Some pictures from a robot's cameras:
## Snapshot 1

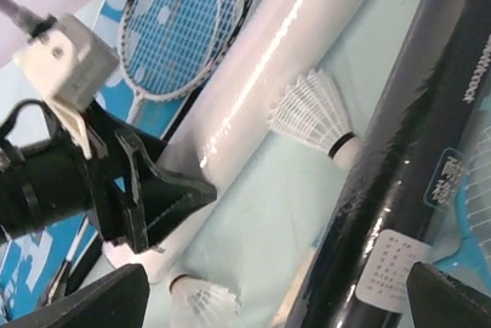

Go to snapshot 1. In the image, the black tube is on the right.
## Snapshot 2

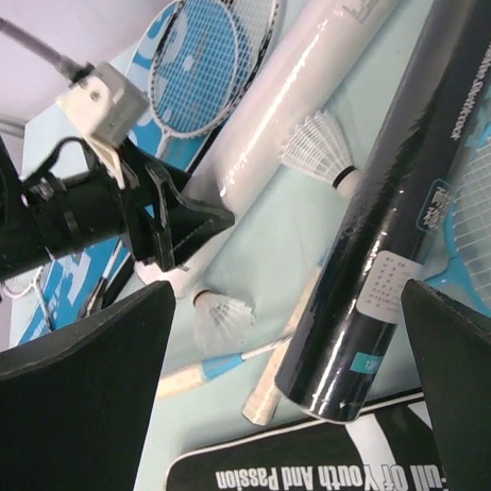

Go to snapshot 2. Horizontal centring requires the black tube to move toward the left.
